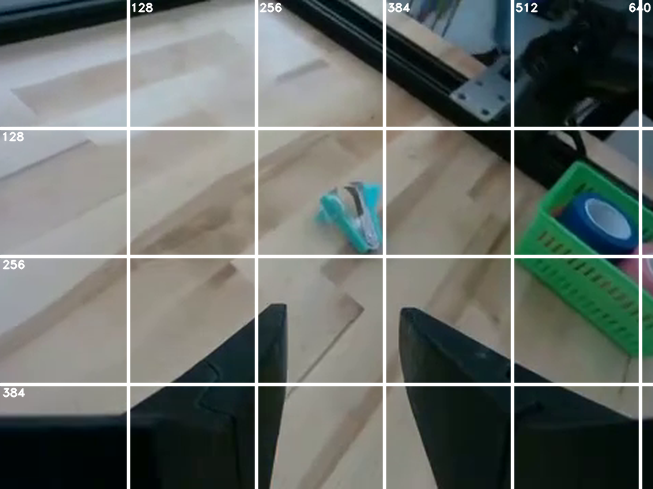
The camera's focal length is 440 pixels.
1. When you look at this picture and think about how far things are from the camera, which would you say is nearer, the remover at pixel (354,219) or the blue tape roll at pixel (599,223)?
The remover is the nearer one.
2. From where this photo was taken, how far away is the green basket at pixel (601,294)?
Depth: 14.1 inches.
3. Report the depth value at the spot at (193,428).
I'd estimate 1.7 inches.
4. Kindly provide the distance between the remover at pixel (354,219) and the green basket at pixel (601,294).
Roughly 8.2 inches.
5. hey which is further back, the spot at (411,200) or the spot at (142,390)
The spot at (411,200), I'd say.
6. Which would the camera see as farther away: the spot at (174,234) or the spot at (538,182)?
It would be the spot at (538,182).
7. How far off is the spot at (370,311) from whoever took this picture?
About 12.3 inches.
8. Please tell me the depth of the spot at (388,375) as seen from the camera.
The camera is 11.2 inches from the spot at (388,375).
